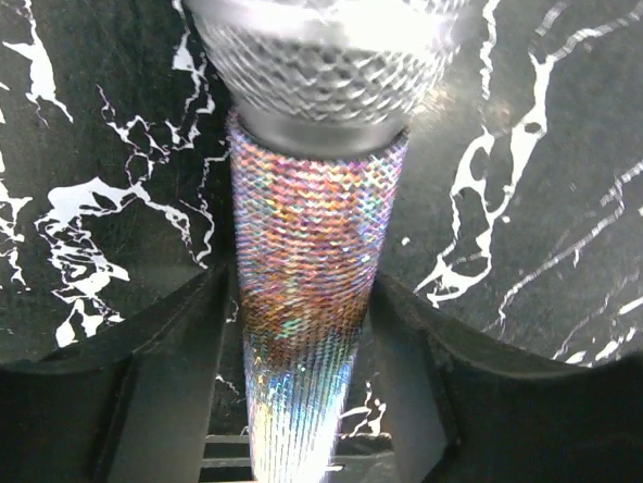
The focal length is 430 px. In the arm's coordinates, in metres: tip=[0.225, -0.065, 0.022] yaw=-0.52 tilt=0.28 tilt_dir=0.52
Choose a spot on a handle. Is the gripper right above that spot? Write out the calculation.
Handle: at (309, 287)
Going straight down, the gripper lands at: (297, 277)
Error right in the image ≈ -0.001 m
Error up in the image ≈ 0.025 m (measured in the arm's xy plane; from this camera angle, the point appears below the landing spot)
Image right, in the arm's axes = (cos(yaw), sin(yaw)) = (cos(-0.52), sin(-0.52)) = (0.868, -0.497)
Image up, in the arm's axes = (-sin(yaw), cos(yaw)) = (0.497, 0.868)
Move = error right * image right + error up * image up = -0.001 * (0.868, -0.497) + 0.025 * (0.497, 0.868) = (0.012, 0.022) m
Target = tip + move = (0.225, -0.065) + (0.012, 0.022) = (0.237, -0.043) m
Length of the move = sqrt(0.012^2 + 0.022^2) = 0.025 m
Lined up (within 0.02 m)? 0.025 >= 0.02, so no
